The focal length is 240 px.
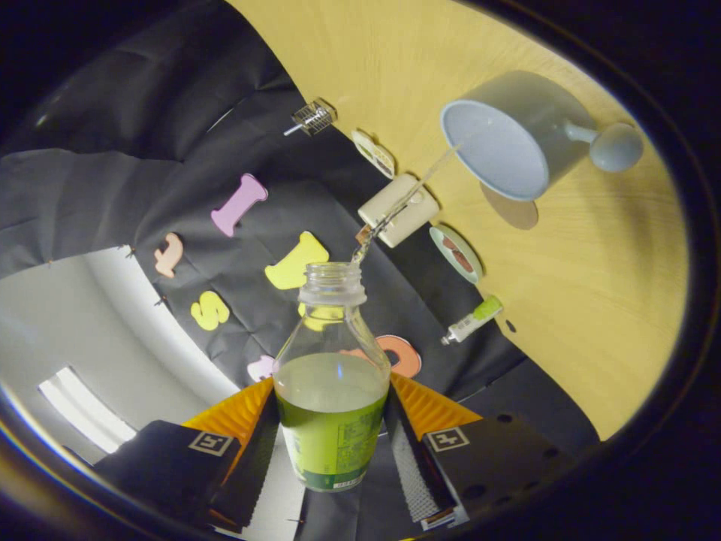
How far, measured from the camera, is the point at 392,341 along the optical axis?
2.905 feet

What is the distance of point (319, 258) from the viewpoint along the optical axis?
89.8 centimetres

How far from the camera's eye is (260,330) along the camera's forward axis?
1.036m

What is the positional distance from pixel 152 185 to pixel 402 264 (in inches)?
47.96

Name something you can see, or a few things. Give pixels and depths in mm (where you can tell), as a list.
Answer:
- bottle (333, 391): 86 mm
- pale blue cup (505, 140)
- wooden table (596, 247)
- cream-coloured roll (400, 210)
- green cap (472, 318): 621 mm
- knob-ended handle (610, 143)

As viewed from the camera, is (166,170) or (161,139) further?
(166,170)

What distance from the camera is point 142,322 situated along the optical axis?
116.0 cm

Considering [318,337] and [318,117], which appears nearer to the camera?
[318,337]

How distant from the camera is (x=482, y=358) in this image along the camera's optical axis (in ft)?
2.740

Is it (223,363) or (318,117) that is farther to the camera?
(223,363)

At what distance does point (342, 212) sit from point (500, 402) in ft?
3.394

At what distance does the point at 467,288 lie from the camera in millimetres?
808

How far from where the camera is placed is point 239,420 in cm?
7.0

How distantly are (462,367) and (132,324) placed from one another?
6.732 ft

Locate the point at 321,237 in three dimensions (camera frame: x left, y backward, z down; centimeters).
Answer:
(14.3, -87.6, -13.8)

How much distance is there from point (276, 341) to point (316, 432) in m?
1.068

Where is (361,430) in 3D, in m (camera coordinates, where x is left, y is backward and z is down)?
(-0.003, -0.088, 0.084)

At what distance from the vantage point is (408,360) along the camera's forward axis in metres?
0.899
